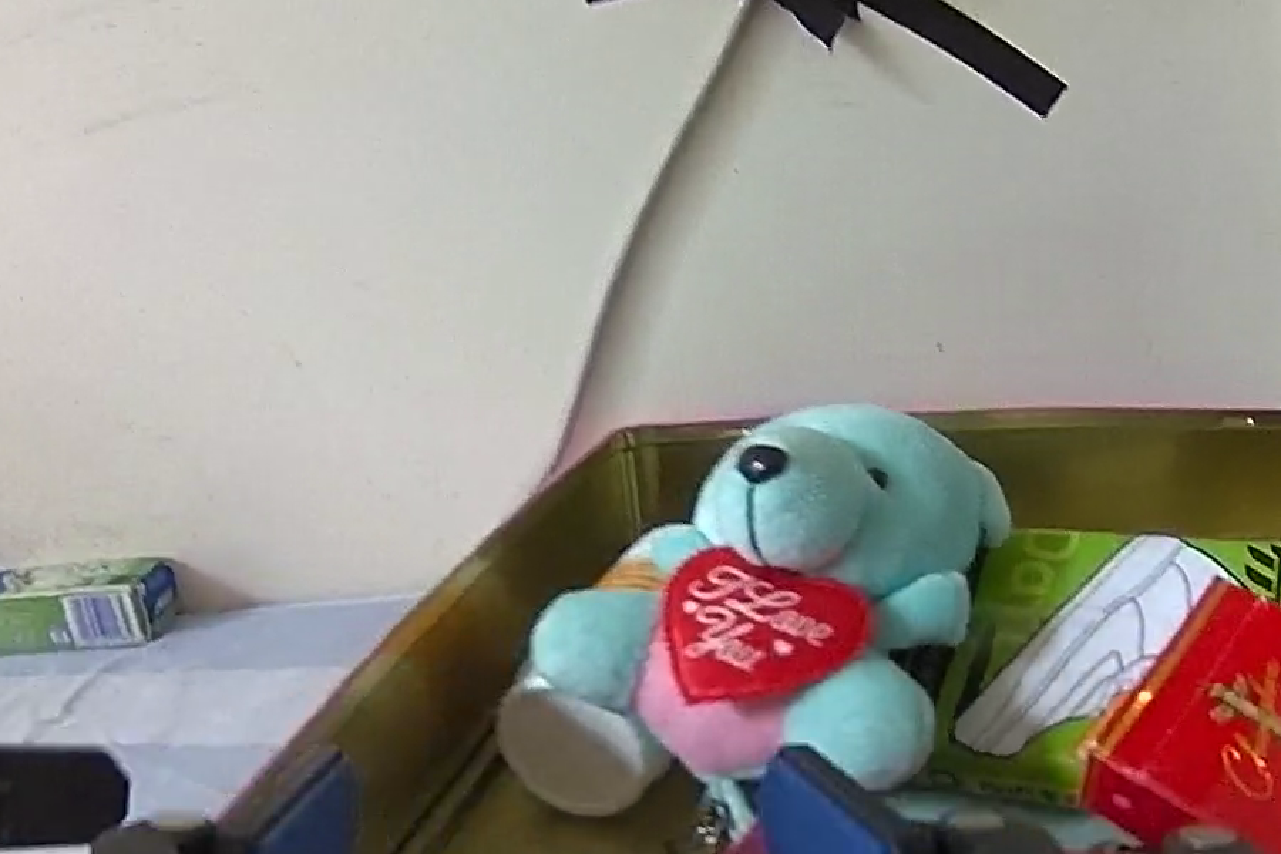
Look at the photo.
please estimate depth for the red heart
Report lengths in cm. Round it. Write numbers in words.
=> Twenty-two centimetres
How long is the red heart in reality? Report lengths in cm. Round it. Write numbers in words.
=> Five centimetres
